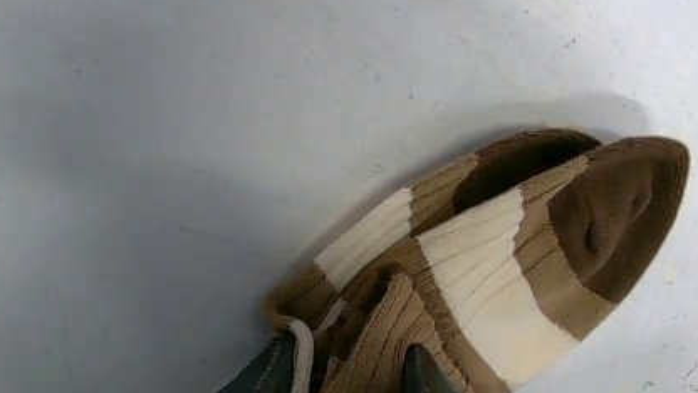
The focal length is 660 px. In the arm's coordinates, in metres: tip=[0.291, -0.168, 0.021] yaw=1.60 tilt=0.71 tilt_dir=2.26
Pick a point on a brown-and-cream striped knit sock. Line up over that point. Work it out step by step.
Brown-and-cream striped knit sock: at (490, 264)
Going straight down, the gripper lands at: (352, 356)
Gap right in the image ≈ 0.039 m
Gap up in the image ≈ 0.014 m
Image right, in the arm's axes = (cos(yaw), sin(yaw)) = (cos(1.60), sin(1.60)) = (-0.029, 1.000)
Image up, in the arm's axes = (-sin(yaw), cos(yaw)) = (-1.000, -0.029)
Move = gap right · image right + gap up · image up = 0.039 · (-0.029, 1.000) + 0.014 · (-1.000, -0.029) = (-0.015, 0.039) m
Target = tip + move = (0.291, -0.168) + (-0.015, 0.039) = (0.276, -0.129) m
Length of the move = √((-0.015)² + 0.039²) = 0.042 m
Lined up to begin with (within 0.02 m)? 0.042 ≥ 0.02, so no
